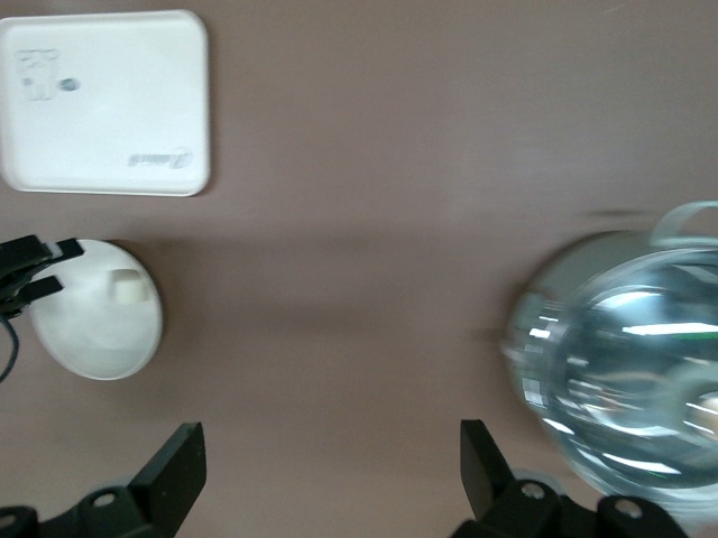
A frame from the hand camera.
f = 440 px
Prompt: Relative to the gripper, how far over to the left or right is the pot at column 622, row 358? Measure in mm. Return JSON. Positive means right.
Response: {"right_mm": 279}

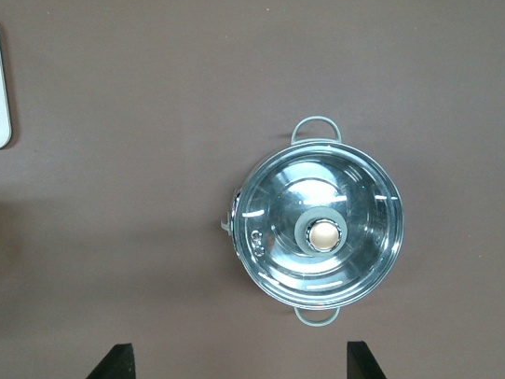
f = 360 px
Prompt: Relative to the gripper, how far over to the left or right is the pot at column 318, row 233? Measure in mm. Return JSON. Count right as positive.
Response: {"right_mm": 82}

